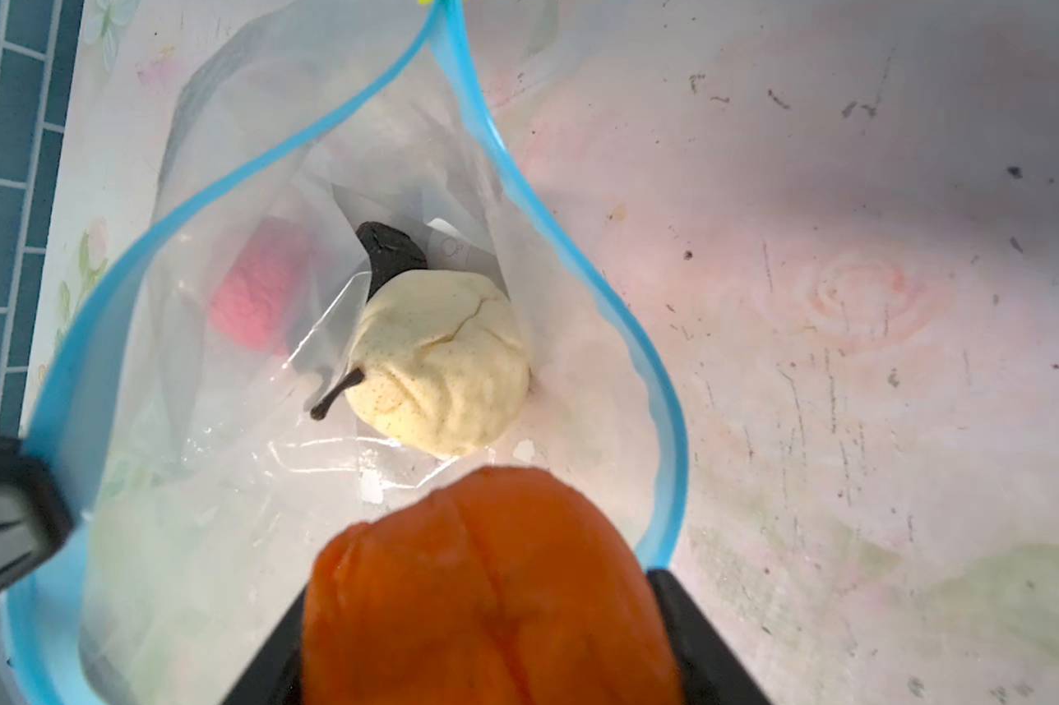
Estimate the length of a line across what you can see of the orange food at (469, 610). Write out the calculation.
Physical size: about 4.7 cm
Opposite edges: (304, 610), (657, 610)
Size in pixels = 657 - 304 = 353 px
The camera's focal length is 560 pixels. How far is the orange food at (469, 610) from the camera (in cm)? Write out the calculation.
Depth = focal length * physical size / size in pixels = 560 * 4.7 / 353 = 7.5 cm
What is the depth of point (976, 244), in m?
0.168
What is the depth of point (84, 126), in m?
0.523
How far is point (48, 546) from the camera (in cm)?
9.9
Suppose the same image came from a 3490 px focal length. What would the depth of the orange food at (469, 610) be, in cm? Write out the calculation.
Depth = focal length * physical size / size in pixels = 3490 * 4.7 / 353 = 46.5 cm
